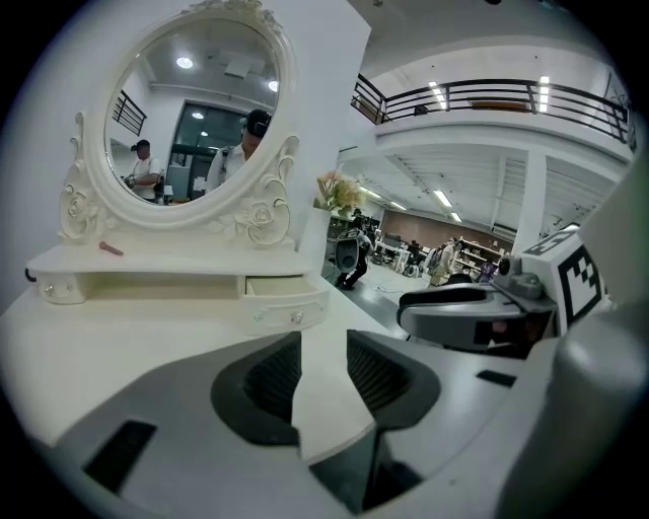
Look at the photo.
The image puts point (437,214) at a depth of 14.0 ft.
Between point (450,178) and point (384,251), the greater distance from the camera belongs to point (384,251).
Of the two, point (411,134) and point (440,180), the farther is point (440,180).
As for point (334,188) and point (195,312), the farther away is point (334,188).
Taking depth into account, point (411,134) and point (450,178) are 5.8 ft apart.
